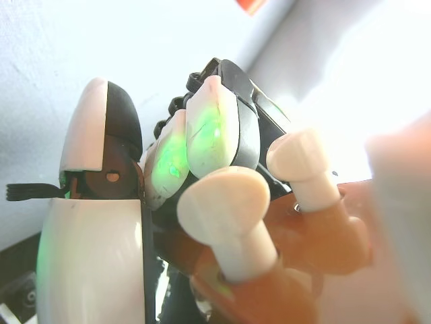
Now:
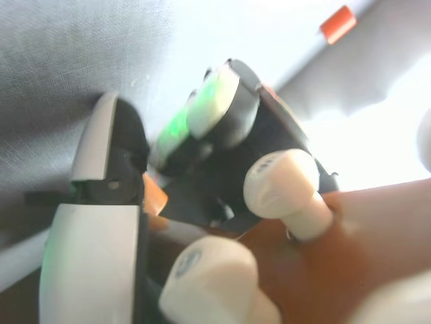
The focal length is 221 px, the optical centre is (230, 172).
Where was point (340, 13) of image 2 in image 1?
out of view
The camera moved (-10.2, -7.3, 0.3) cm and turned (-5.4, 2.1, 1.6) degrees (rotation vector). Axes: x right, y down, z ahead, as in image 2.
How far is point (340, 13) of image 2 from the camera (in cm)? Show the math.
In image 1: out of view, so can't triangulate
Depth by eye ≈ 21.9 cm
